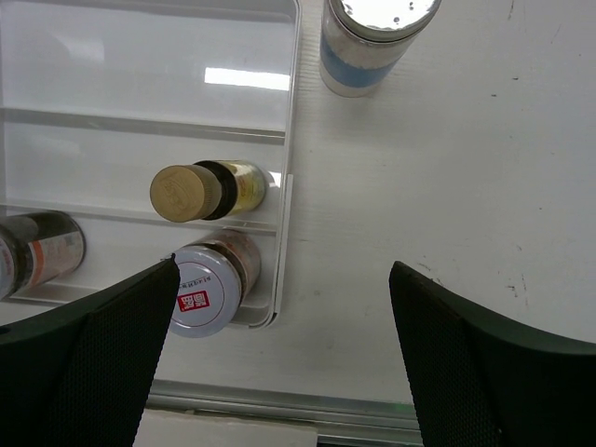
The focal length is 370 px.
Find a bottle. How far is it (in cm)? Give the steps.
Position in the image: (42, 244)
Edge pixels: (34, 213), (44, 282)
Apparent size = √((44 - 34)² + (282 - 213)²) = 70 px
Real size ≈ 5.9 cm
Depth = focal length · real size / apparent size = 370 · 5.9 / 70 = 31.2 cm
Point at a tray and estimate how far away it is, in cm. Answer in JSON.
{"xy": [121, 90], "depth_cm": 31.8}
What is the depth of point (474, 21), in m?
0.304
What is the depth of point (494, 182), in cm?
32.4
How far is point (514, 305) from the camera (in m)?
0.341
